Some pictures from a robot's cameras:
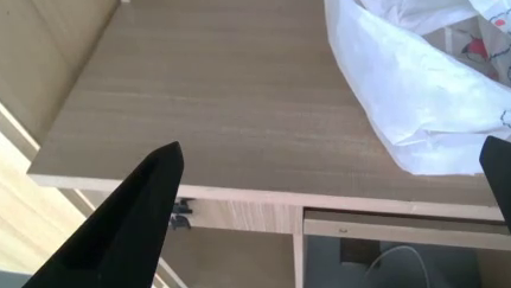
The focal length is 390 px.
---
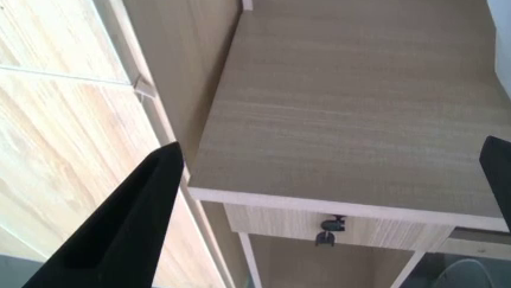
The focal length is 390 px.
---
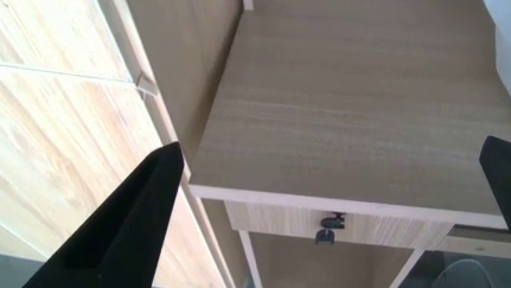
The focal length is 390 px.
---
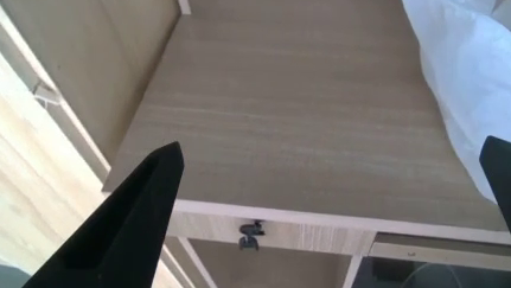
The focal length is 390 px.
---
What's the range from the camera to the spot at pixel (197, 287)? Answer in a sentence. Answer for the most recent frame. Relative to the camera, the spot at pixel (197, 287) sits at a depth of 94.9 centimeters.
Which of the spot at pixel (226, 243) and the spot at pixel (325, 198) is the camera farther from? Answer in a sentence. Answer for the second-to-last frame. Given the spot at pixel (226, 243) and the spot at pixel (325, 198), the farther one from the lens is the spot at pixel (226, 243).
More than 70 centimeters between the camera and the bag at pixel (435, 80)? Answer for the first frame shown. no
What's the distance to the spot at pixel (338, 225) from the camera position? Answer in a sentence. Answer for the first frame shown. The estimated depth of the spot at pixel (338, 225) from the camera is 51.9 centimeters.
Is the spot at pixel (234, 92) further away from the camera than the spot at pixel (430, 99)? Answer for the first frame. yes
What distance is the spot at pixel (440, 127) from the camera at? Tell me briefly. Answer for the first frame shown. The depth of the spot at pixel (440, 127) is 37.0 centimeters.
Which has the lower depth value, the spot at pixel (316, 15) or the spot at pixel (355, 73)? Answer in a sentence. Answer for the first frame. Measured from the camera, the closer of the spot at pixel (316, 15) and the spot at pixel (355, 73) is the spot at pixel (355, 73).
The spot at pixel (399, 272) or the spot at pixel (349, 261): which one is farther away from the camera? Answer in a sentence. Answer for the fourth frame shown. When the spot at pixel (399, 272) and the spot at pixel (349, 261) are compared by camera distance, the farther is the spot at pixel (399, 272).
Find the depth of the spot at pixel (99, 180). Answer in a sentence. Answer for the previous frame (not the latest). The spot at pixel (99, 180) appears at a camera distance of 57.6 centimeters.
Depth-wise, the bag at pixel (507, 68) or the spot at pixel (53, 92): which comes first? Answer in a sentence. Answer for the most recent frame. Of the bag at pixel (507, 68) and the spot at pixel (53, 92), nearest the camera position is the bag at pixel (507, 68).
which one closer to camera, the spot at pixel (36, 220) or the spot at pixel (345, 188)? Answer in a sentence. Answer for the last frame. Between the spot at pixel (36, 220) and the spot at pixel (345, 188), the one that comes first in depth is the spot at pixel (345, 188).
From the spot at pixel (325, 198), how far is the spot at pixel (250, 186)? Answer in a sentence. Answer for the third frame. A straight line from the spot at pixel (325, 198) to the spot at pixel (250, 186) would be 8.4 centimeters long.
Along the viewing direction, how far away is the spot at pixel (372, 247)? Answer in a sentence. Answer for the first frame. From the lens, the spot at pixel (372, 247) is about 110.4 centimeters away.
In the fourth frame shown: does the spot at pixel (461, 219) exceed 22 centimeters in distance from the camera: yes
